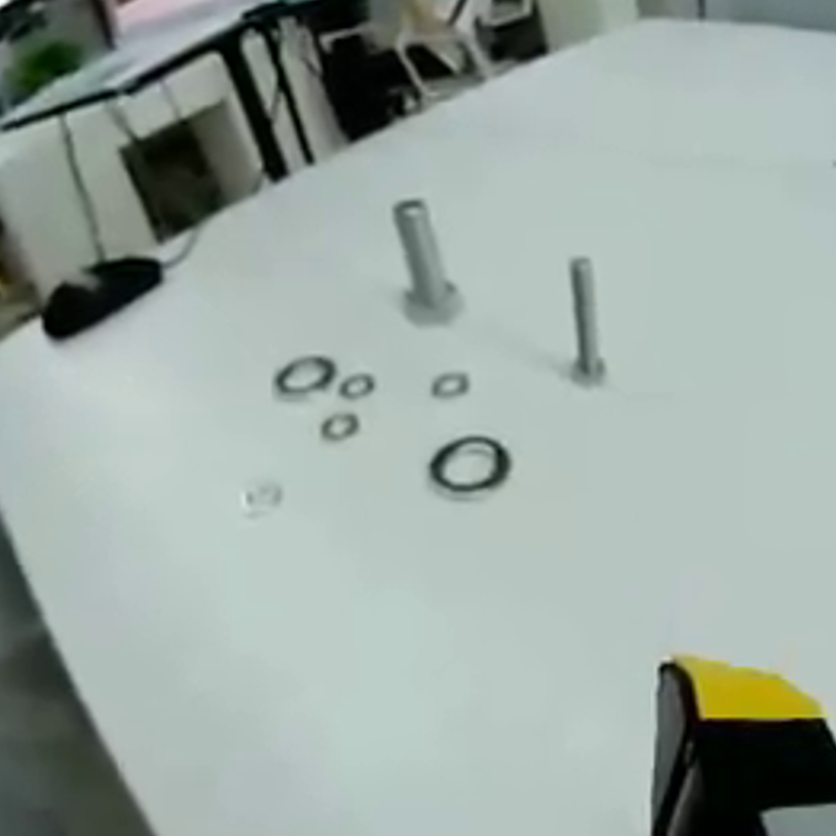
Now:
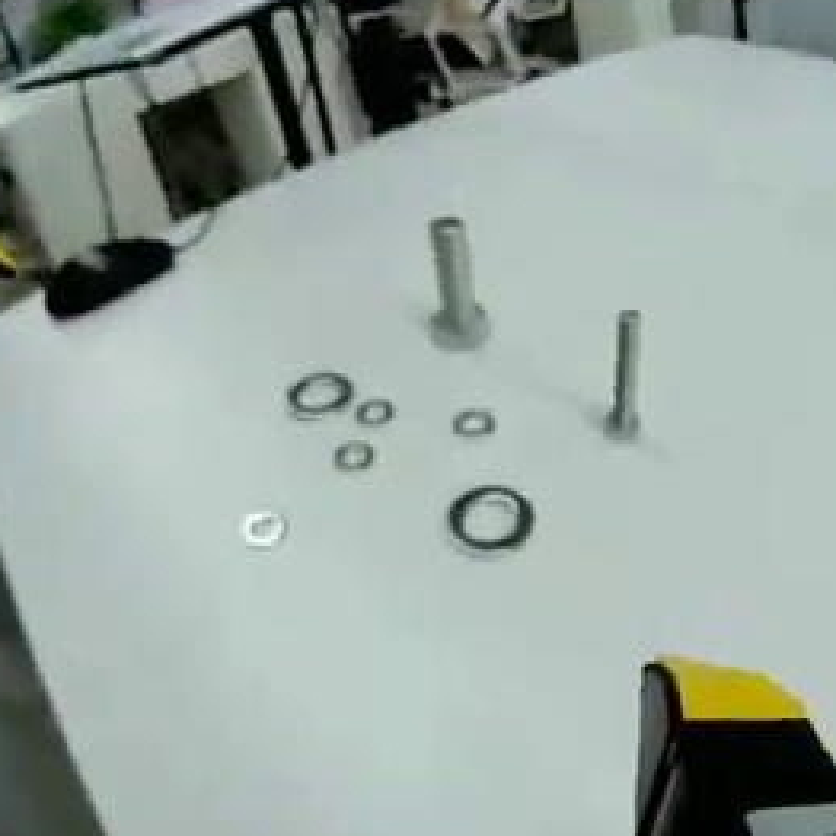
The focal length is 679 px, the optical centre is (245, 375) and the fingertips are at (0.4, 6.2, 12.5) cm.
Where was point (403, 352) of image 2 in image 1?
[381, 330]
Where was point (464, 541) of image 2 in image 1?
[446, 487]
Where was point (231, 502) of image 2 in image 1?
[227, 479]
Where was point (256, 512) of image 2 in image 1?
[251, 483]
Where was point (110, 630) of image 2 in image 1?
[120, 605]
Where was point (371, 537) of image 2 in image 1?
[358, 496]
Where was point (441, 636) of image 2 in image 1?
[429, 575]
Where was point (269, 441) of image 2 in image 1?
[260, 423]
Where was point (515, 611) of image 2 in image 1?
[497, 546]
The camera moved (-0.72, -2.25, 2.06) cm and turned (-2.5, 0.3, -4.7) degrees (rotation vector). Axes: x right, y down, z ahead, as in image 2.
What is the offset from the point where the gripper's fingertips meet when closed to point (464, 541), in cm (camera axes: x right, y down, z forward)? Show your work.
Same point in image 1: (446, 487)
Lens distortion: small
Corrected for the turn = (446, 487) rotated by (2.5, -0.3, 4.7) degrees = (432, 472)
Parallax in y = 472 - 541 = -69 px
Pixels from centre = 472 - 375 = 97 px
Depth = (focal length × move down - pixels from centre × move ahead) / parallax = (679 × (-2.25) - 97 × 2.06) / (-69) = (-1527.75 - 199.82) / (-69) = -1727.57 / (-69) = 25.0 cm
Right of the camera ≈ 8.6 cm
Down from the camera ≈ 6.5 cm
Offset = (right, down, depth) - fingertips = (8.6, 6.5, 25.0) - (0.4, 6.2, 12.5) = (8.2, 0.3, 12.5) cm
Between the fingers? no
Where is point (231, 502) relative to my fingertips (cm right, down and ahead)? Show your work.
Same point in image 1: (227, 479)
Lens distortion: small
Corrected for the turn = (227, 479) rotated by (2.5, -0.3, 4.7) degrees = (216, 447)
Parallax in y = 447 - 502 = -55 px
Pixels from centre = 447 - 375 = 72 px
Depth = (focal length × move down - pixels from centre × move ahead) / parallax = (679 × (-2.25) - 72 × 2.06) / (-55) = (-1527.75 - 148.32) / (-55) = -1676.07 / (-55) = 30.5 cm
Right of the camera = (x - centre x) × depth / focal length = (231 - 245) × 30.5 / 679 = -0.6 cm
Down from the camera = (y - centre y) × depth / focal length = (502 - 375) × 30.5 / 679 = 5.7 cm
Offset = (right, down, depth) - fingertips = (-0.6, 5.7, 30.5) - (0.4, 6.2, 12.5) = (-1.0, -0.5, 18.0) cm
Between the fingers? no
